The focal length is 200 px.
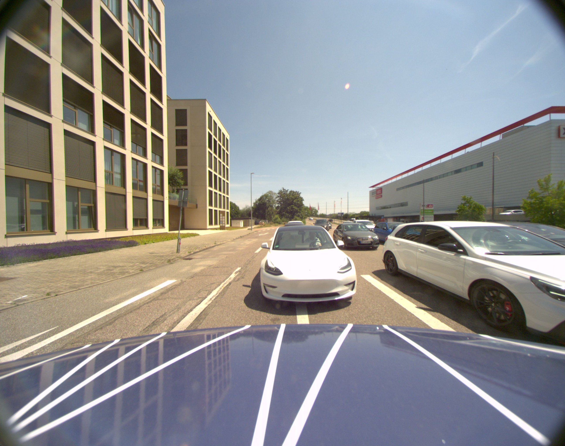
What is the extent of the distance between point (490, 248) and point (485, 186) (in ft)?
300

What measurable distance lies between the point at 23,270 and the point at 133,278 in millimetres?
4348

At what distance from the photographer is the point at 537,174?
53014mm

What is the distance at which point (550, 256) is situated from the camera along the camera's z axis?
3.18 m

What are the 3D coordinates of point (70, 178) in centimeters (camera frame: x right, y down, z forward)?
(-1396, -309, 1300)

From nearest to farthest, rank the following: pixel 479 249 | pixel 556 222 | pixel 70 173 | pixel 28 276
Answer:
pixel 479 249
pixel 28 276
pixel 70 173
pixel 556 222

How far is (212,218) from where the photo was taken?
37978 millimetres

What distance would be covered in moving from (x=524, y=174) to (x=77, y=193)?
93.0 metres

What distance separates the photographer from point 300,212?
77.7m

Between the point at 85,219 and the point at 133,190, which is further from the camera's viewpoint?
the point at 133,190

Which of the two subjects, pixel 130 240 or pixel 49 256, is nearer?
pixel 49 256

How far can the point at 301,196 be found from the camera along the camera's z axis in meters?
79.5

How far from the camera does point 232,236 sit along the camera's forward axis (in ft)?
77.9

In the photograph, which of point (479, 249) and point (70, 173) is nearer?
point (479, 249)

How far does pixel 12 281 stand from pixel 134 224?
14.4 m

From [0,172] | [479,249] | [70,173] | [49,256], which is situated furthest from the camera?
[70,173]

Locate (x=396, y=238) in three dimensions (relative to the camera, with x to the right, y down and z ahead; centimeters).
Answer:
(302, 35, 532)

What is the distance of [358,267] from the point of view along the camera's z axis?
23.0 ft

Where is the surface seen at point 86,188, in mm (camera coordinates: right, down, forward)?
(-13868, -2606, 13961)

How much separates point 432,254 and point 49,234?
61.4 feet

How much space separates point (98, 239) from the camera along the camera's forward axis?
14701 millimetres

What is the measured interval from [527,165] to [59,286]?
91.1 meters

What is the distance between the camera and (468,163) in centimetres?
7389
